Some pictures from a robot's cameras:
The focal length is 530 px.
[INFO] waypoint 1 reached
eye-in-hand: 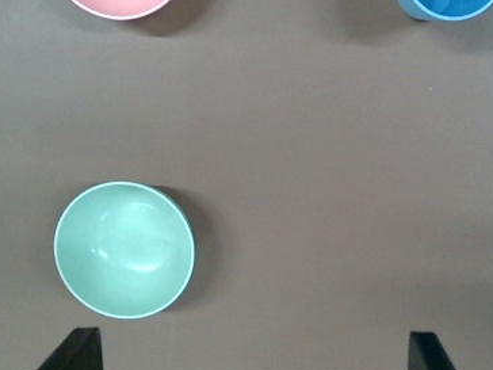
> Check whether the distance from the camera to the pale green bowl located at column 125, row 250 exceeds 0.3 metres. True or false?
true
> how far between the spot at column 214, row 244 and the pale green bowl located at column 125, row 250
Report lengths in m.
approx. 0.093 metres
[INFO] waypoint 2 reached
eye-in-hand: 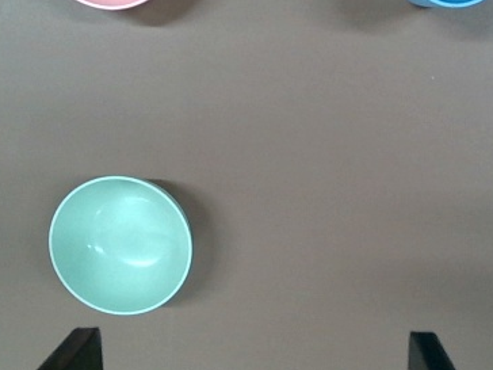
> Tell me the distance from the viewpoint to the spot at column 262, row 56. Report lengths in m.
approx. 0.506 metres
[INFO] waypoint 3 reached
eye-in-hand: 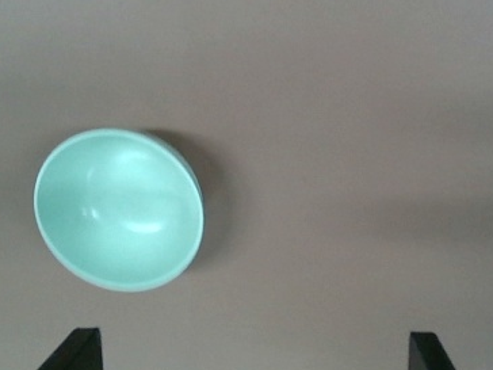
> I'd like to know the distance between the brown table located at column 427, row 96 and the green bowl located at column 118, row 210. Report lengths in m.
approx. 0.282 metres
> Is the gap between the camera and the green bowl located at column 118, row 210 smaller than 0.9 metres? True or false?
true
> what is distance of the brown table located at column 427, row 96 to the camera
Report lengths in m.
approx. 0.409 metres
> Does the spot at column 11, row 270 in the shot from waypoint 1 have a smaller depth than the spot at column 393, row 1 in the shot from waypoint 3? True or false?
false
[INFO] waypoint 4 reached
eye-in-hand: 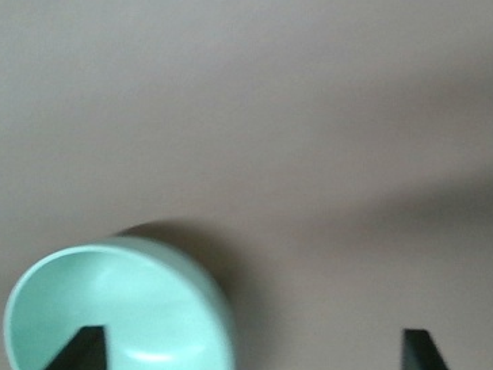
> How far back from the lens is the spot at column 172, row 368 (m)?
approx. 0.335 metres
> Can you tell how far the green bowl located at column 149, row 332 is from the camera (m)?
approx. 0.338 metres
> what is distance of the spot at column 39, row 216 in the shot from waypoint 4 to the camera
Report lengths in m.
approx. 0.353 metres
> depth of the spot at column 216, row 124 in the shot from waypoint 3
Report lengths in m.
approx. 0.443 metres
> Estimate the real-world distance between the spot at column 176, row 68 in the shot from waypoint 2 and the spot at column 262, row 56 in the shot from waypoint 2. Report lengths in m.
approx. 0.085 metres
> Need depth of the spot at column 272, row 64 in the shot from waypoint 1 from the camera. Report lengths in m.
approx. 0.520 metres
